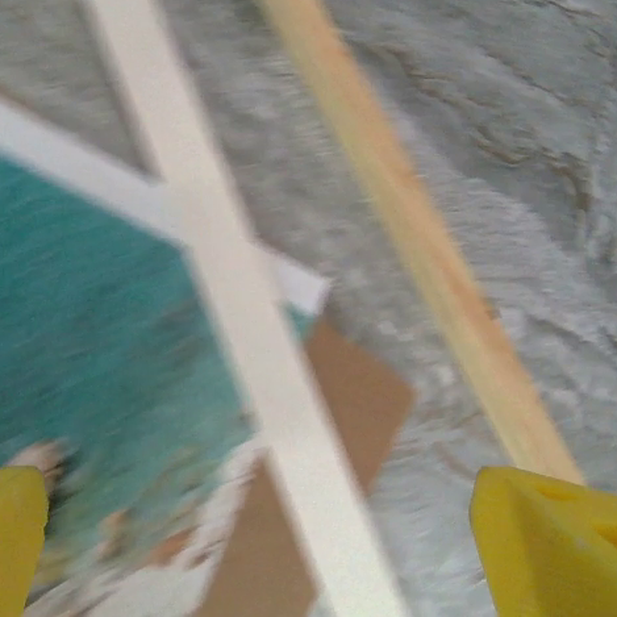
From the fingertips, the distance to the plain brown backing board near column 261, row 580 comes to 8.9 centimetres.
